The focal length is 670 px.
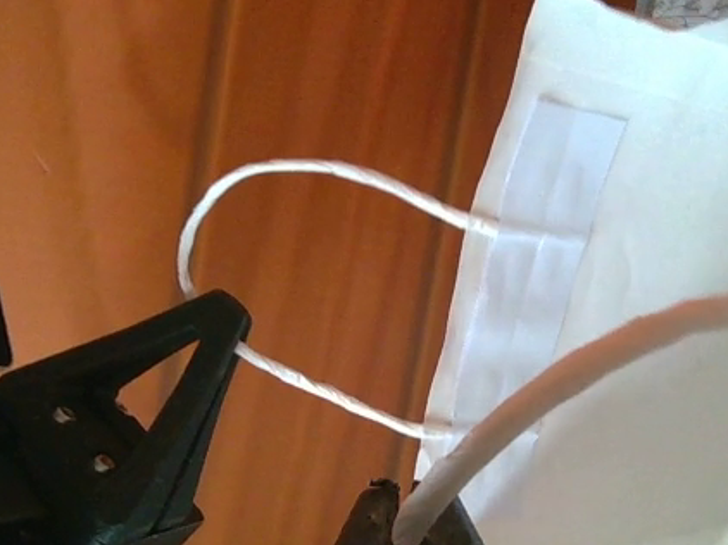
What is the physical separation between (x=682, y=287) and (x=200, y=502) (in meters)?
0.47

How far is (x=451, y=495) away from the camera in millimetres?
81

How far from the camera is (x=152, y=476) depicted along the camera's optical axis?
20.3cm

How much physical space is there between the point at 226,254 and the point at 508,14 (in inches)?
12.40

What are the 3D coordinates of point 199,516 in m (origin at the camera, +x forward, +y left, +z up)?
(0.248, 0.061, -0.090)

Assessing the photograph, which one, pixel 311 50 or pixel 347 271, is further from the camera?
pixel 347 271

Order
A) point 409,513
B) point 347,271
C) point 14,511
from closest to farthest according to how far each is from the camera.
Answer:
point 409,513
point 14,511
point 347,271

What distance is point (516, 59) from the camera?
23.12 inches

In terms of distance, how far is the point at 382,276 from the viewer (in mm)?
571

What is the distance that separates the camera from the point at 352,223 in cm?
55.5

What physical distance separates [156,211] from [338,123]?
15.7 cm

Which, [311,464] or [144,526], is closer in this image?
[144,526]

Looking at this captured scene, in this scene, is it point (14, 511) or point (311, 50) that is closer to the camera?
point (14, 511)

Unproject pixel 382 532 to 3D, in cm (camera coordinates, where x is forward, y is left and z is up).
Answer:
(7.4, -0.2, -2.9)

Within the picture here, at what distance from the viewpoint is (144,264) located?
19.82 inches

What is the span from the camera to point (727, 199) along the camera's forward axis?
15.4 centimetres

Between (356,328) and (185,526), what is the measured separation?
0.34m

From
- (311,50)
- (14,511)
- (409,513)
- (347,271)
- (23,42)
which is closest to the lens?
(409,513)

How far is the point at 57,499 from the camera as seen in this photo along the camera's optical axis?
0.20 m

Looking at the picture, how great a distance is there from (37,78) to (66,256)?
0.398 ft

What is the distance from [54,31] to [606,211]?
434mm

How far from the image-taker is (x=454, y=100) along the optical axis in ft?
1.88

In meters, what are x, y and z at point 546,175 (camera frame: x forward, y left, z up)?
(0.149, -0.041, 0.022)
